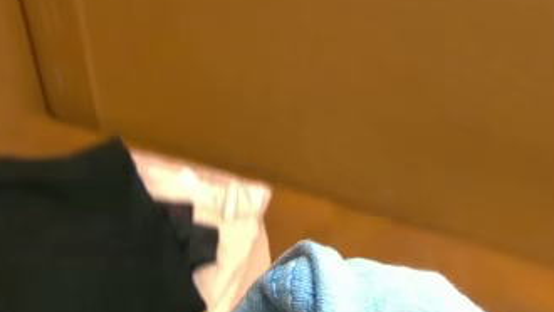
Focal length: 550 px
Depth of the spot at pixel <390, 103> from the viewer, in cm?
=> 66.3 cm.
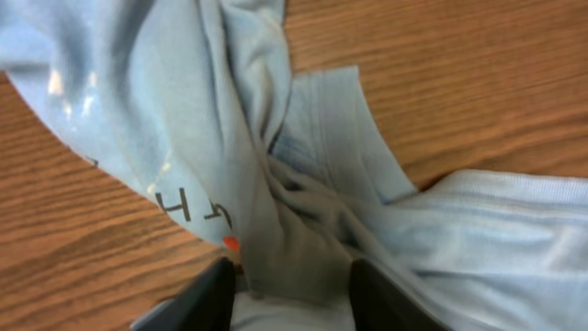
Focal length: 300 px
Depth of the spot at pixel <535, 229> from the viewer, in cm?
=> 13.6 cm.
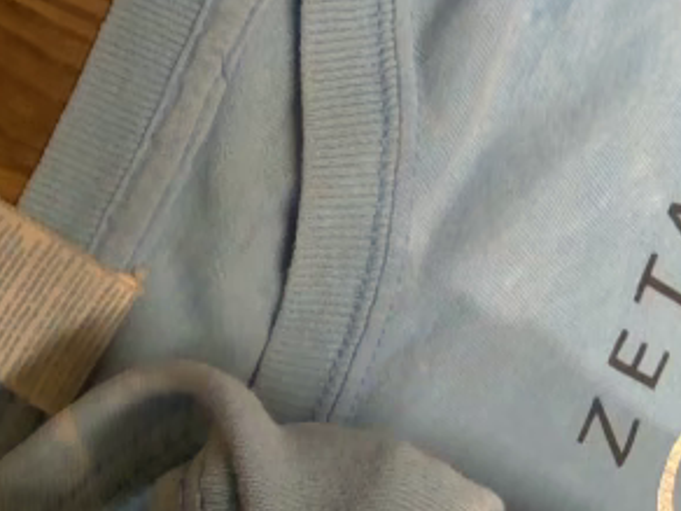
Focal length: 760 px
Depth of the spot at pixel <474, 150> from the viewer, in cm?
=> 15.8 cm.
